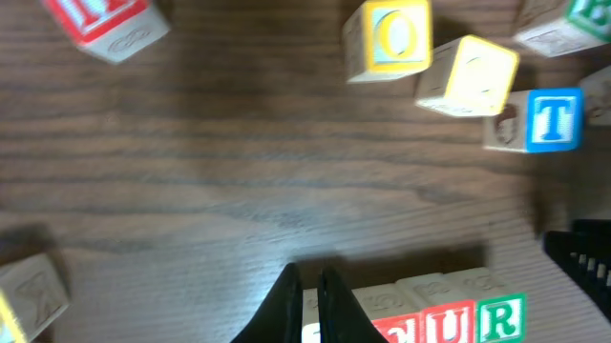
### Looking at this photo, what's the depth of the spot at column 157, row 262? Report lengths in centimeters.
16 centimetres or so.

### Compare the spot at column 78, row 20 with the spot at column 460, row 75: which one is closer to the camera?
The spot at column 78, row 20 is in front.

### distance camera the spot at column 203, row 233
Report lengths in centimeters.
That's 16 centimetres.

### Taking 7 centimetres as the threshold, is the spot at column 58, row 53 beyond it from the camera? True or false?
true

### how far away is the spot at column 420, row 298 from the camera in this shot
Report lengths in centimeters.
The depth is 16 centimetres.

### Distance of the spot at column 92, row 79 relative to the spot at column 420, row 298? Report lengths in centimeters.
About 19 centimetres, straight-line.

